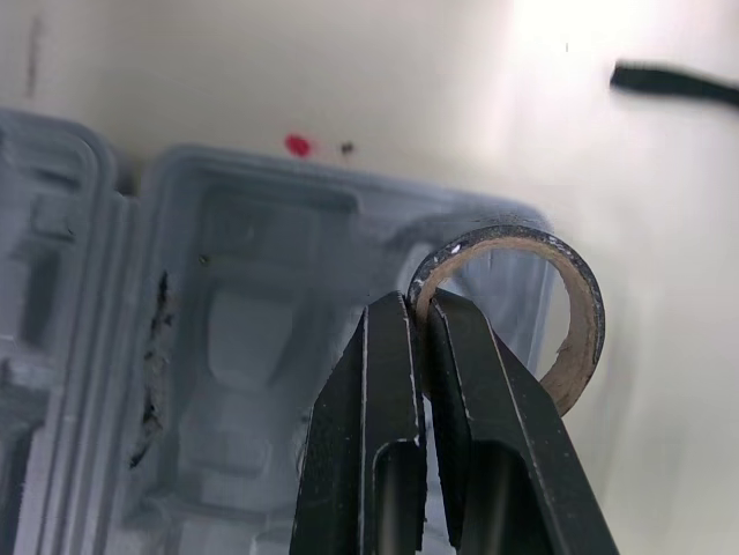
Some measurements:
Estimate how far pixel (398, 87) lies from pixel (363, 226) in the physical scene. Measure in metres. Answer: 0.047 metres.
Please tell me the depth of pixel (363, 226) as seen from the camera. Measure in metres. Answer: 0.133 metres.
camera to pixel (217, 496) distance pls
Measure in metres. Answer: 0.139 metres.
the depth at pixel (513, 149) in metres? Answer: 0.143 metres.
